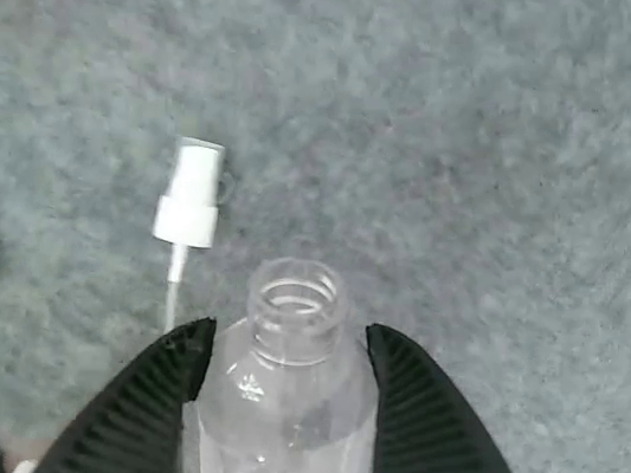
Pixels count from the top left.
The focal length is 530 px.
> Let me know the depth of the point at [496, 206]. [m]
0.262 m.
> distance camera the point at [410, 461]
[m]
0.088 m.
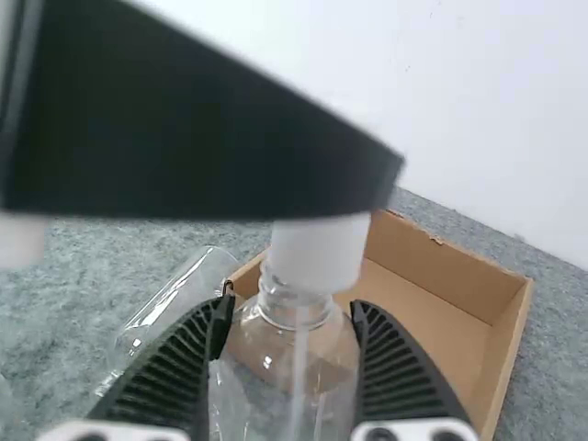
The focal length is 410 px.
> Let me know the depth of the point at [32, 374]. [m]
0.235 m.
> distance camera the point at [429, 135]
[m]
0.476 m.
